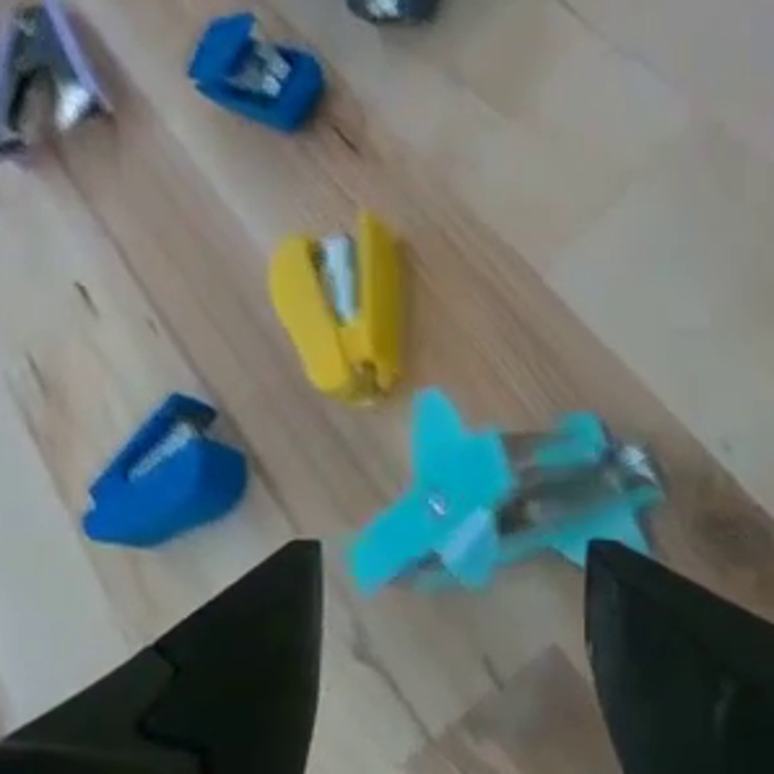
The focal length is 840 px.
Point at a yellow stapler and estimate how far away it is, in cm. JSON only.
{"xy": [333, 276], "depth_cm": 18.0}
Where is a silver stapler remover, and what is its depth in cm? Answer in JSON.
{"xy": [40, 94], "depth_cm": 26.6}
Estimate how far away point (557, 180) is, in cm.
17.4
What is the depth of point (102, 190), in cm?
24.6
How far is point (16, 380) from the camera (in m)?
0.25
